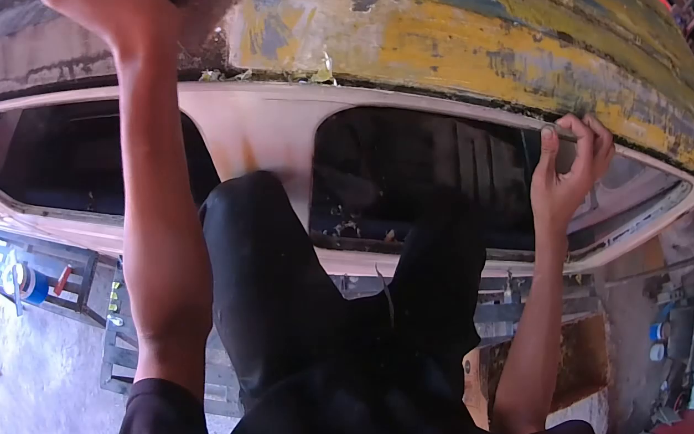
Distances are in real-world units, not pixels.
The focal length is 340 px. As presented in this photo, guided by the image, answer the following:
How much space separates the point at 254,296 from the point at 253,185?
0.14m

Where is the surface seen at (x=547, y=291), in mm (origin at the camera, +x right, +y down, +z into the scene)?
(245, 87, 353)

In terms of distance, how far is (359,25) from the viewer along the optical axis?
0.27m

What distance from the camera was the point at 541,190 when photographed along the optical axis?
1.107ft

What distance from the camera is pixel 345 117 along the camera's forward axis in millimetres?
987

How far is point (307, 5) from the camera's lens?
260 millimetres

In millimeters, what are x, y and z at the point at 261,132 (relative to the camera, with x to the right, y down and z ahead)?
(-96, -97, 373)

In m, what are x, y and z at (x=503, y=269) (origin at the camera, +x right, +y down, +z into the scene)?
(0.482, 0.157, 0.957)

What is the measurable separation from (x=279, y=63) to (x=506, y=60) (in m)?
0.23

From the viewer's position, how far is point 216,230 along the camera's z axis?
40.2cm

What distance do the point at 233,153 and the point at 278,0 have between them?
0.706ft

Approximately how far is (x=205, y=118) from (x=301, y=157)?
0.13 meters

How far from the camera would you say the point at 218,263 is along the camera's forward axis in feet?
1.32

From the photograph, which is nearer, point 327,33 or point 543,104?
point 327,33

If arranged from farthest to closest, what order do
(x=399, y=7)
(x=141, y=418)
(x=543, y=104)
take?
1. (x=543, y=104)
2. (x=399, y=7)
3. (x=141, y=418)

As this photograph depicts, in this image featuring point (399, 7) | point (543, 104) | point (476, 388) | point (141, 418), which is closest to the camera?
point (141, 418)

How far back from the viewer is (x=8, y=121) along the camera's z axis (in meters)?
0.77

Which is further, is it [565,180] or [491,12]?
[565,180]

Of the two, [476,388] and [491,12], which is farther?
[476,388]

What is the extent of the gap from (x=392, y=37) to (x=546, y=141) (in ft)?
0.66

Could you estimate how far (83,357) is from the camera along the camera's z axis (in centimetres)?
165.2

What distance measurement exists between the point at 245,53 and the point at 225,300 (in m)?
0.29

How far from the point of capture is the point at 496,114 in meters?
0.31
